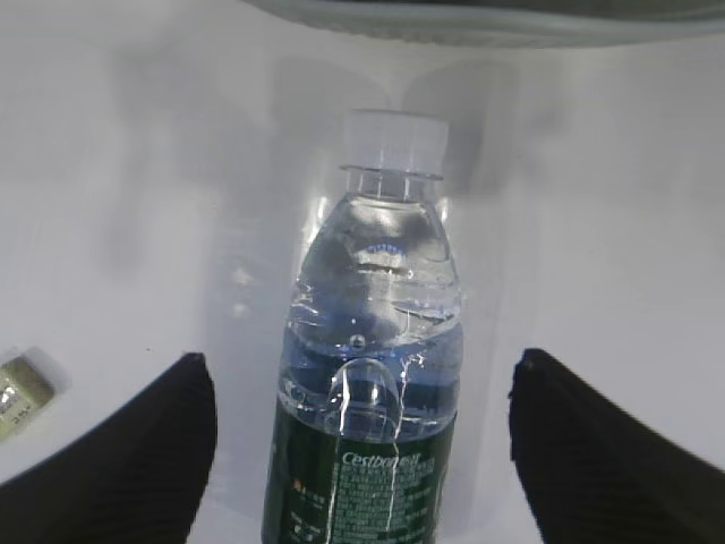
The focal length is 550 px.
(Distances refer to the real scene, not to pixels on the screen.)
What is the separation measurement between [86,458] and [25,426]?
0.192 metres

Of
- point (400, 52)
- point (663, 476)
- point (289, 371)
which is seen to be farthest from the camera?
point (400, 52)

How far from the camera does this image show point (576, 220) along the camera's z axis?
0.201 metres

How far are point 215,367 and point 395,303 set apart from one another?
9.9 centimetres

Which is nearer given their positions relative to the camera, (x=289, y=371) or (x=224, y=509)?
(x=289, y=371)

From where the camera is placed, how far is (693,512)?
6.4cm

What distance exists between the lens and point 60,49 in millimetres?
203

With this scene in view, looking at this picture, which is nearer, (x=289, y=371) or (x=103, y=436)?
(x=103, y=436)

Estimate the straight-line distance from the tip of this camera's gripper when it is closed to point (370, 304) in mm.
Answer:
40

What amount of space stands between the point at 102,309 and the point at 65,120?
73 mm

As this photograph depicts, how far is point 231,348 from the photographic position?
8.70 inches

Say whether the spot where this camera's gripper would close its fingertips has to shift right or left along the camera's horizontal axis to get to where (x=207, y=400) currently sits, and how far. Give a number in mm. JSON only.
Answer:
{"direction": "left", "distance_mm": 31}

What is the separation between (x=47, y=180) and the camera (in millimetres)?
213

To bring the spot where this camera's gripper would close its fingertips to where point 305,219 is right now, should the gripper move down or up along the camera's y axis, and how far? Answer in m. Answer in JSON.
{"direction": "up", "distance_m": 0.037}

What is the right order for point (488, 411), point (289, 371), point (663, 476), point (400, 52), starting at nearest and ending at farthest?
point (663, 476), point (289, 371), point (400, 52), point (488, 411)

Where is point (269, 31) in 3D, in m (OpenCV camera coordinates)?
(-0.034, -0.077, 0.197)

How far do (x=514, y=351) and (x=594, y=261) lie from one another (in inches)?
1.76

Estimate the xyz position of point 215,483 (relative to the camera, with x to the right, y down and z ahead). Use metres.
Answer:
(-0.062, 0.097, 0.234)

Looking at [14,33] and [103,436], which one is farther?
[14,33]

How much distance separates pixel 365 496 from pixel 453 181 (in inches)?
4.30

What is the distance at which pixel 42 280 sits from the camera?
0.725 ft

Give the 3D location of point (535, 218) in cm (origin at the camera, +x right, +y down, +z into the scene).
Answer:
(6.2, -1.2, 20.3)

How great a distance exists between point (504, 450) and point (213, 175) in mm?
156

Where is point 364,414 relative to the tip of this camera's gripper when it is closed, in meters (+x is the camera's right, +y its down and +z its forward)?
(0.001, 0.022, 0.040)

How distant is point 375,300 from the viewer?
159 millimetres

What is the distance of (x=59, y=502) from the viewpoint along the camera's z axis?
0.068 meters

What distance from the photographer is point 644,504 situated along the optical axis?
0.068 meters
